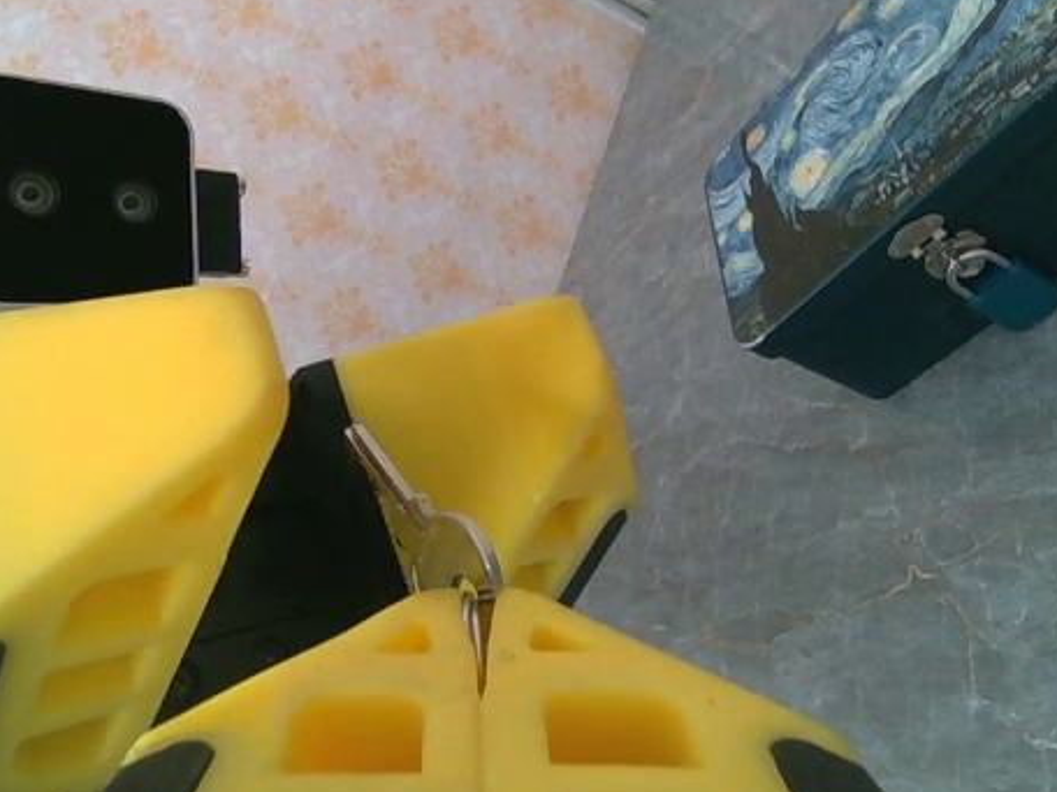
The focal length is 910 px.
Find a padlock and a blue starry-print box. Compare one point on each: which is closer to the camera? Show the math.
Padlock: pixel (1016, 295), depth: about 33.6 cm
Blue starry-print box: pixel (983, 119), depth: about 30.3 cm
Depths: 30.3 < 33.6
Closer to the camera: blue starry-print box
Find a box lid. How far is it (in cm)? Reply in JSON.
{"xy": [965, 33], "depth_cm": 32.8}
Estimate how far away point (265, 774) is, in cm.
6.1
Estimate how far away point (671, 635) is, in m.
0.469
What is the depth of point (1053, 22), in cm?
29.3
